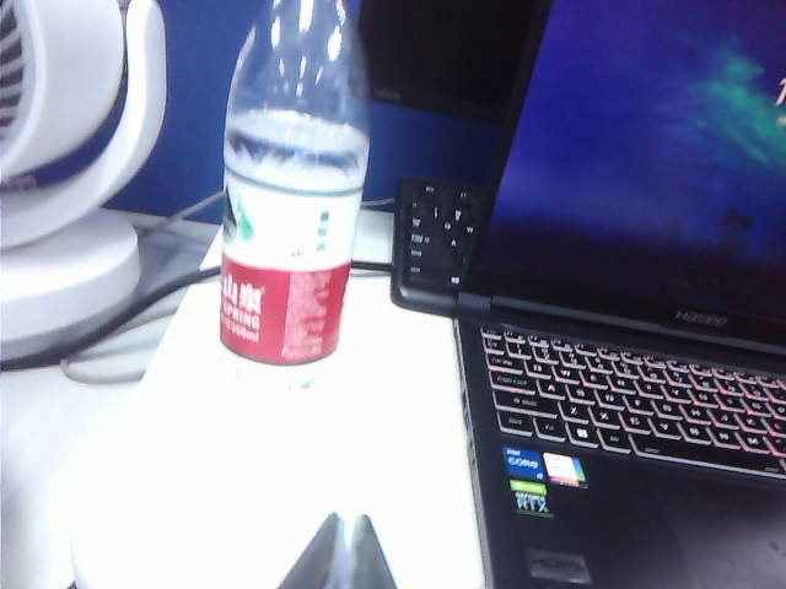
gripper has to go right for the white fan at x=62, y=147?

no

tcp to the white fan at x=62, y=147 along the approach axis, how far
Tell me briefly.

Approximately 0.288 meters.

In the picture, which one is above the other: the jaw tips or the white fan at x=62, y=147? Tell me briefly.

The white fan at x=62, y=147 appears above the jaw tips in the picture.

